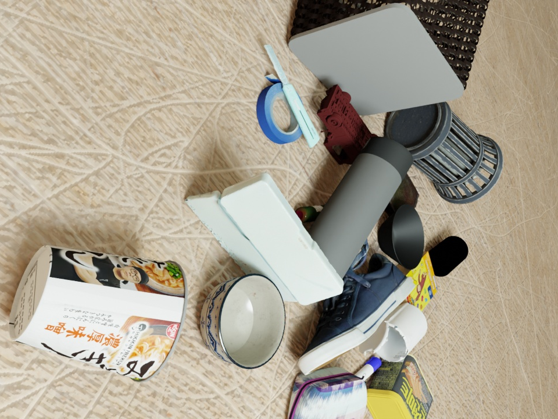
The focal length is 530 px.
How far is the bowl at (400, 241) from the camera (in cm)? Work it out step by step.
Opposite edges: (405, 204), (405, 268)
Physical span parallel to the image plane: about 12.3 cm
Apparent span = 268 - 204 = 64 px
Distance = focal length * physical span / apparent span = 530 * 12.3 / 64 = 101.9 cm
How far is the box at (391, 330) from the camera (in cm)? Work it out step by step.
Opposite edges: (376, 356), (421, 311)
Physical span parallel to the image plane: about 11.3 cm
Apparent span = sqrt((421 - 376)^2 + (356 - 311)^2) = 64 px
Distance = focal length * physical span / apparent span = 530 * 11.3 / 64 = 93.6 cm
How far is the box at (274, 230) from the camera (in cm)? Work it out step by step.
Opposite edges: (226, 188), (319, 301)
Physical span parallel to the image plane: about 18.5 cm
Apparent span = sqrt((319 - 226)^2 + (301 - 188)^2) = 146 px
Distance = focal length * physical span / apparent span = 530 * 18.5 / 146 = 67.2 cm
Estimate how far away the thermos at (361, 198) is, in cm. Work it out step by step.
Opposite edges: (396, 141), (325, 255)
Physical span parallel to the image plane: about 20.8 cm
Apparent span = sqrt((396 - 325)^2 + (255 - 141)^2) = 134 px
Distance = focal length * physical span / apparent span = 530 * 20.8 / 134 = 82.3 cm
